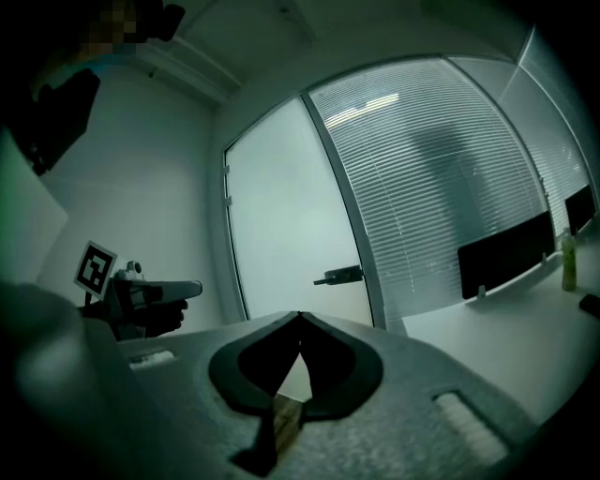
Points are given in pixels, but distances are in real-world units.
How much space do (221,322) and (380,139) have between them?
1.731 meters

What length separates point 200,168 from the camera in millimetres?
1206

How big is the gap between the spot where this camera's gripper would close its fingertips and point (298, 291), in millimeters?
720

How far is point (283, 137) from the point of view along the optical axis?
864mm

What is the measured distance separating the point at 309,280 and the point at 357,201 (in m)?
0.483

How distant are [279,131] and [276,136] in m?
0.045

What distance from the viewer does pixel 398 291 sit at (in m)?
0.549

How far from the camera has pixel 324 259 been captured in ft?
2.363

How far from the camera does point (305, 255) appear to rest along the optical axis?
2.530 feet

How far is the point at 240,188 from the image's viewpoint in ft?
3.407

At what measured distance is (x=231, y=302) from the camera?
3.407 feet

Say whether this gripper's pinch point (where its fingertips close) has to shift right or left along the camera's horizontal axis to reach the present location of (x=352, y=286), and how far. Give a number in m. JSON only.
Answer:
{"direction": "right", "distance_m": 0.256}

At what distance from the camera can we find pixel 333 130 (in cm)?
70.5

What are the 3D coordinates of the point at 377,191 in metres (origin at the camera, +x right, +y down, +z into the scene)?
(0.361, -0.229, 0.608)

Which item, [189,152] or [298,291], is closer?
[298,291]

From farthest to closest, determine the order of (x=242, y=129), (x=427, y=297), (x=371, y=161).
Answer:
(x=242, y=129) → (x=371, y=161) → (x=427, y=297)

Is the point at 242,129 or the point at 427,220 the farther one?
the point at 242,129

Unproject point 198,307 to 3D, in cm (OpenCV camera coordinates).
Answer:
(-83.0, 54.3, 92.8)

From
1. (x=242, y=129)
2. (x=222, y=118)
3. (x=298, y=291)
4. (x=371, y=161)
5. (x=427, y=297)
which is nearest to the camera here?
(x=427, y=297)

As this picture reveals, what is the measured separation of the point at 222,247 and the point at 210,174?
2.697ft

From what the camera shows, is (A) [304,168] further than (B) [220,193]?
No

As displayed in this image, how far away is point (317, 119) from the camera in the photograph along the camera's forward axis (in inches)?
29.23

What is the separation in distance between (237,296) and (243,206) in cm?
69.6

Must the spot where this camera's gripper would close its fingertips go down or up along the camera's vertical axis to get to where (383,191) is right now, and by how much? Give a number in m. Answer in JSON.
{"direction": "up", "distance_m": 0.280}

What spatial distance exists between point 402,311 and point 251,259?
0.942 metres

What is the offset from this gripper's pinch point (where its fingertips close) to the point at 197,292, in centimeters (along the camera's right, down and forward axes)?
(-15.7, 2.9, 7.9)

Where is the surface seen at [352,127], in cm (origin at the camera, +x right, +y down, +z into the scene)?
(29.2, -63.5, 65.4)
